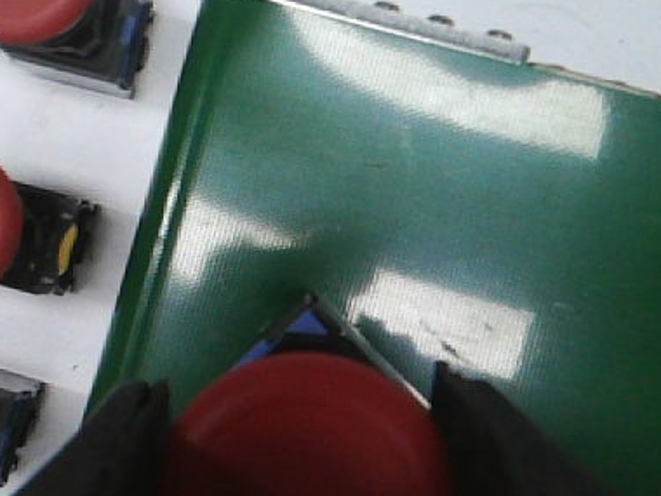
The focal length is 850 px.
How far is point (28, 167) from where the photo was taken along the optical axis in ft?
0.876

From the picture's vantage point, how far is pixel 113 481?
3.55 inches

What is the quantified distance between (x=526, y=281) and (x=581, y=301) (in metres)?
0.013

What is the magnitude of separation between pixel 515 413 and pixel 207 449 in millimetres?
39

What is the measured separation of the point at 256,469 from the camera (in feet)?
0.339

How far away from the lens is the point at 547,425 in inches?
7.83

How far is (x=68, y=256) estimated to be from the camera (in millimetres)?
236

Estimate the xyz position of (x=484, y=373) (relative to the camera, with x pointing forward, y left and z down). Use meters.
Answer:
(0.199, -0.035, 0.029)

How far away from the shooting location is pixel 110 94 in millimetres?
265

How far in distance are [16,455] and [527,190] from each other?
172mm

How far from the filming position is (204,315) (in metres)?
0.198

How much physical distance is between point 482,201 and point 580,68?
3.75 inches

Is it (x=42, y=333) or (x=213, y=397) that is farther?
(x=42, y=333)

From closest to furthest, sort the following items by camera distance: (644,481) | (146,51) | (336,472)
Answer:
(336,472)
(644,481)
(146,51)

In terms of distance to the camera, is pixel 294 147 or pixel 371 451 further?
pixel 294 147

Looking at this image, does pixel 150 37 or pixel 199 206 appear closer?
pixel 199 206

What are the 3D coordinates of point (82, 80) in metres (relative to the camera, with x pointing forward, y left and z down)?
(0.252, 0.074, -0.050)

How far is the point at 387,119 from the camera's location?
200 mm

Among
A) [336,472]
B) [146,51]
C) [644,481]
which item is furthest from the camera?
[146,51]

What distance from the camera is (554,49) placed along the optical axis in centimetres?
27.3

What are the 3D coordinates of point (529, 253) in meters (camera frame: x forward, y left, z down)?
(0.200, -0.046, 0.001)
